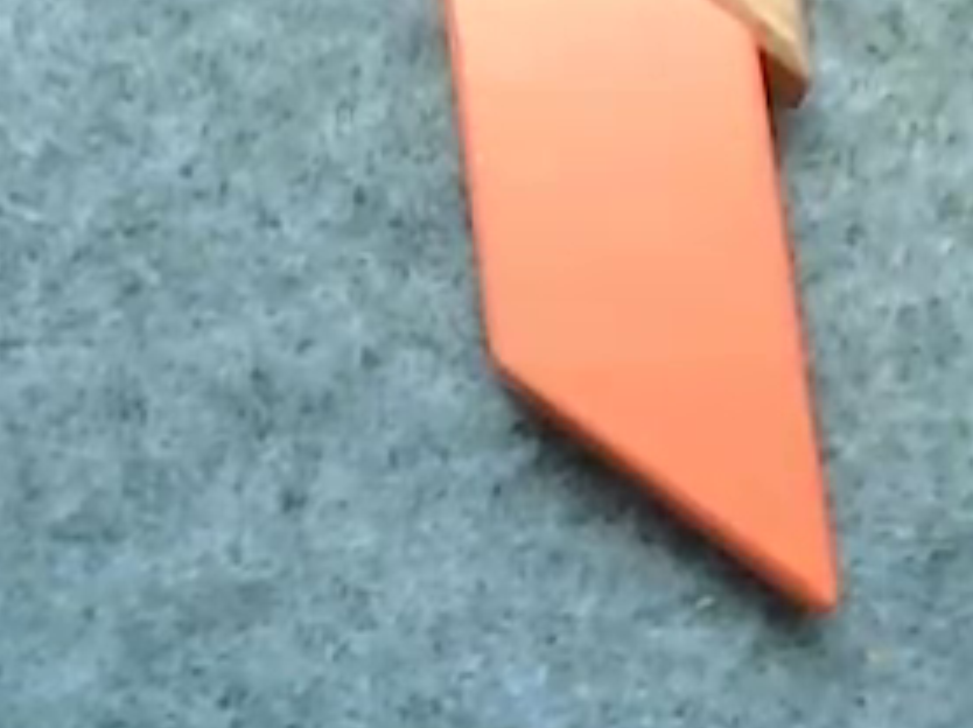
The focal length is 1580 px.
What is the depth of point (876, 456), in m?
0.136
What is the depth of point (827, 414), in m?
0.136
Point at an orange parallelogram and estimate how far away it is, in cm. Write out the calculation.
Pixel: (628, 215)
Edge pixels: (475, 229), (777, 186)
Apparent size = √((777 - 475)² + (229 - 186)²) = 305 px
True size ≈ 2.5 cm
Distance = focal length · true size / apparent size = 1580 · 2.5 / 305 = 13.0 cm
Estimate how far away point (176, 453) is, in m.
0.136
